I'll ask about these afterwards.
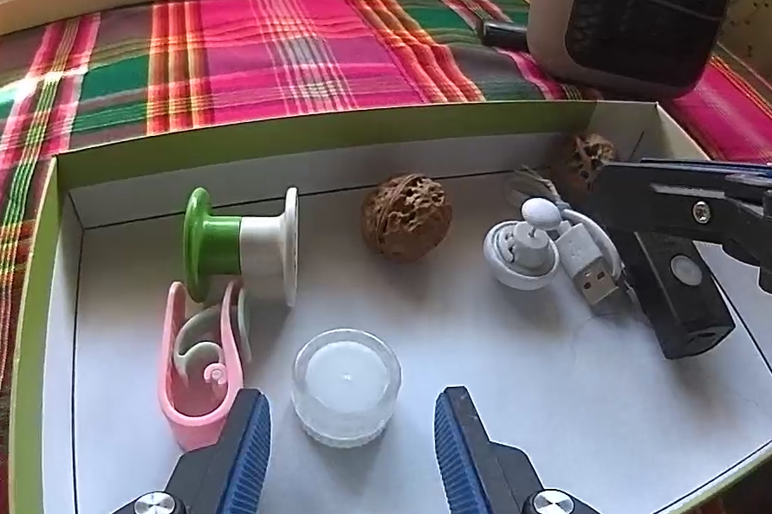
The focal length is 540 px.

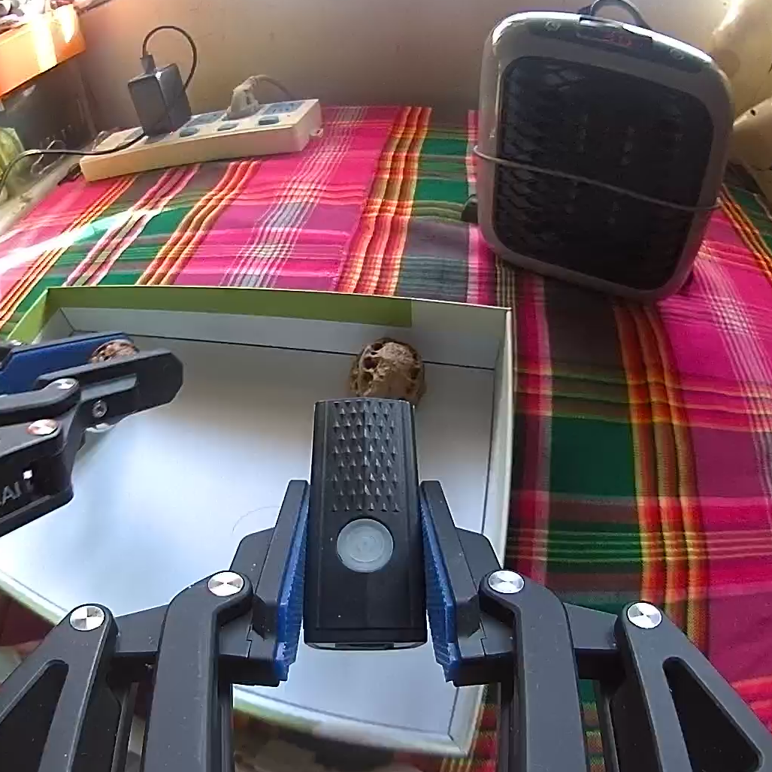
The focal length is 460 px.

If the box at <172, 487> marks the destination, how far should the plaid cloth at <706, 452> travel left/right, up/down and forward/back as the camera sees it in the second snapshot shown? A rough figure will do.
left 0.22 m, down 0.01 m, forward 0.02 m
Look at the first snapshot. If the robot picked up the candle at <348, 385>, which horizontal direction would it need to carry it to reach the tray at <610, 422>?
right
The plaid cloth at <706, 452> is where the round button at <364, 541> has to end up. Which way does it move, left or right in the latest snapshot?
right
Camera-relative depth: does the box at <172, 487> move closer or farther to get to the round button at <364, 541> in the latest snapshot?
closer
